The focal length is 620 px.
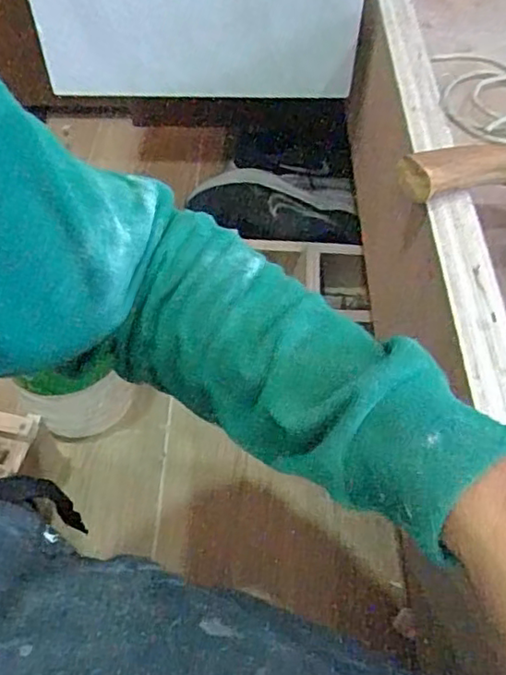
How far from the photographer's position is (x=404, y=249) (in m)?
0.89

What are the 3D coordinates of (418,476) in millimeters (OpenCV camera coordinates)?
(60, 50, 226)

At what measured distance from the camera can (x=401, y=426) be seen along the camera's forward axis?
239mm

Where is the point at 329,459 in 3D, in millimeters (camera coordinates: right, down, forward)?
(32, 51, 262)

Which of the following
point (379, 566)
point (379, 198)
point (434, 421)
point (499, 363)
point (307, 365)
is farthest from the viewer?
point (379, 198)

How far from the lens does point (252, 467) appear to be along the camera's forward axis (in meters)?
0.78

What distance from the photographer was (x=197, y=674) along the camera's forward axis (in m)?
0.28

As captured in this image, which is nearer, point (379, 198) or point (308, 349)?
point (308, 349)

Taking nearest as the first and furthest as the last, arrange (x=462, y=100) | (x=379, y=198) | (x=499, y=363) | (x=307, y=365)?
1. (x=307, y=365)
2. (x=499, y=363)
3. (x=462, y=100)
4. (x=379, y=198)

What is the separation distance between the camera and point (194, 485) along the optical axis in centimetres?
77.7

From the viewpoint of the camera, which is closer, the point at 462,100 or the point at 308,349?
the point at 308,349

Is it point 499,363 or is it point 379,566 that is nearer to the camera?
point 499,363

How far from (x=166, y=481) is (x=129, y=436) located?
0.07 m

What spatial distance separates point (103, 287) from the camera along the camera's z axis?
29.6cm

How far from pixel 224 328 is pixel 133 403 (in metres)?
0.53

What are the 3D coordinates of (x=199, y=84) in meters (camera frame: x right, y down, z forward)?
(-0.062, -0.295, 0.726)

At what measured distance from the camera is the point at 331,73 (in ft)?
2.31

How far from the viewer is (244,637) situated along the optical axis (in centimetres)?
29.7

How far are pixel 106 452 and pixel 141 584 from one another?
458 millimetres

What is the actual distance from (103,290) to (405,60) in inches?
17.96

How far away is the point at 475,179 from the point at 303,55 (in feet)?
1.11

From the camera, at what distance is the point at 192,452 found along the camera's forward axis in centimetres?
78.9

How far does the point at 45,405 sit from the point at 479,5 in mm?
722
